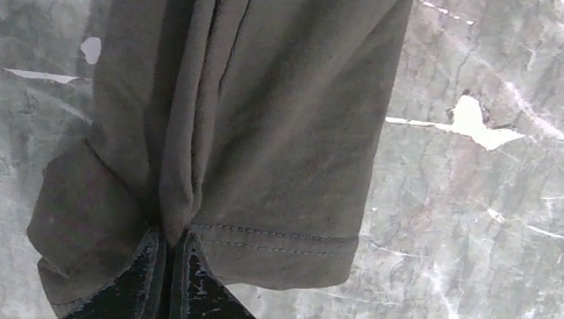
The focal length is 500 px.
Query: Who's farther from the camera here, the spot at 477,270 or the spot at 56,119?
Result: spot at 477,270
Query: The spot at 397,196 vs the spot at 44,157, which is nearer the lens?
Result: spot at 44,157
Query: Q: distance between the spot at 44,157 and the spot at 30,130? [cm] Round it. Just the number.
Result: 1
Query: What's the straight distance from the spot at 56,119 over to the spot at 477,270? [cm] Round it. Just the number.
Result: 18
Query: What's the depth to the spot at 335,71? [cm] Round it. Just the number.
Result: 16
